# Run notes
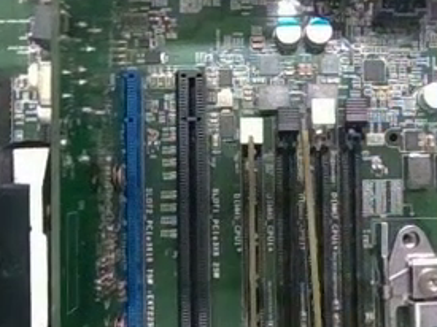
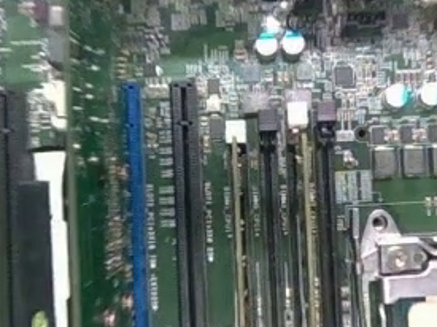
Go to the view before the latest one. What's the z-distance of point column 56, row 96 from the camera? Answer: Approximately 0.129 m.
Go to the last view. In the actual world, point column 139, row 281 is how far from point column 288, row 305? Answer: Approximately 0.053 m.
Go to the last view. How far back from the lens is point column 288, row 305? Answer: Point column 288, row 305 sits about 0.224 m away.
